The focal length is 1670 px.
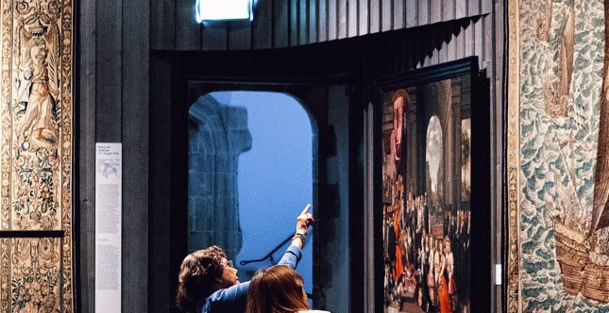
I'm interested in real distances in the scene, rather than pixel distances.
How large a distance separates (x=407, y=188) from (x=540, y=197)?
1655mm

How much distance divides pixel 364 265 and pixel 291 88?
144 centimetres

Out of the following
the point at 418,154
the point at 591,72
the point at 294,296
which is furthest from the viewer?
the point at 418,154

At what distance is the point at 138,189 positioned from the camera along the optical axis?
484 inches

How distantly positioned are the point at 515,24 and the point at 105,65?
12.5ft

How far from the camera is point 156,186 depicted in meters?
12.4

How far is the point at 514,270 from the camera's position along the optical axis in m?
9.62

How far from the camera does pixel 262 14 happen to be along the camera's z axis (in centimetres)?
1221

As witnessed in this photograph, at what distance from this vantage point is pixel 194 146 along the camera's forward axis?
12548 millimetres

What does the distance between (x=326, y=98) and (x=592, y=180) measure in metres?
3.62

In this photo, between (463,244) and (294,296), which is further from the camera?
(463,244)

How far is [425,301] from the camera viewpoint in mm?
10598

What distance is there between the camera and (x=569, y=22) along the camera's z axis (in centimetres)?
926

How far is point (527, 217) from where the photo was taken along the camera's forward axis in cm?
953

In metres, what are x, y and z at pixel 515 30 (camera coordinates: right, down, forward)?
(1.23, -0.73, 9.63)

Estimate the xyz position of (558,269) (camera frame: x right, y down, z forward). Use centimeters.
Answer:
(142, 63, 930)

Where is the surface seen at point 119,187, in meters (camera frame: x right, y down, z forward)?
(-1.35, 0.22, 12.29)

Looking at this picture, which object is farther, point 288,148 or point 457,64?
point 288,148

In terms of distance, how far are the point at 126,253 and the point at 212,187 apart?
806mm

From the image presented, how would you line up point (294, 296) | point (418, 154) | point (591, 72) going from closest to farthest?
point (294, 296) → point (591, 72) → point (418, 154)

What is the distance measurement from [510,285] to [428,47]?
1.90m

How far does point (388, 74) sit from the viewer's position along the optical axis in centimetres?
1134
